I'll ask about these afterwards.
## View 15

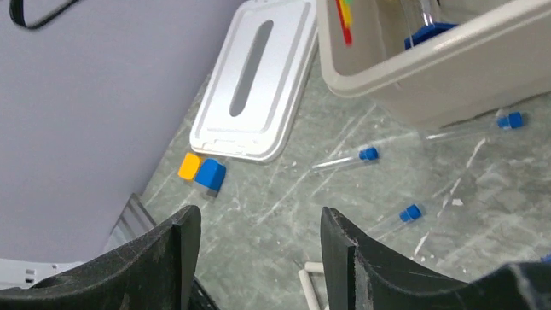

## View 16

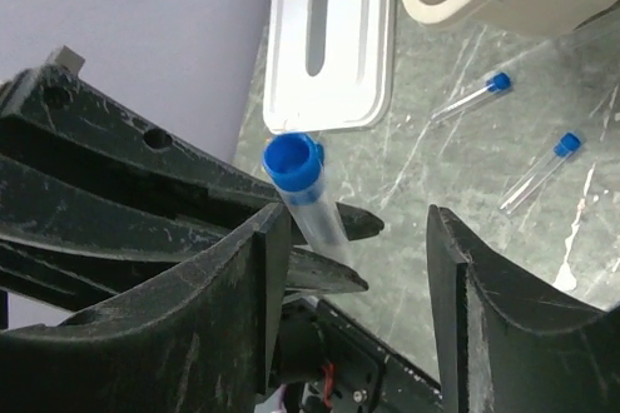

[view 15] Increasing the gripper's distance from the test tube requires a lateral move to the left.
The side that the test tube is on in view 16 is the right.
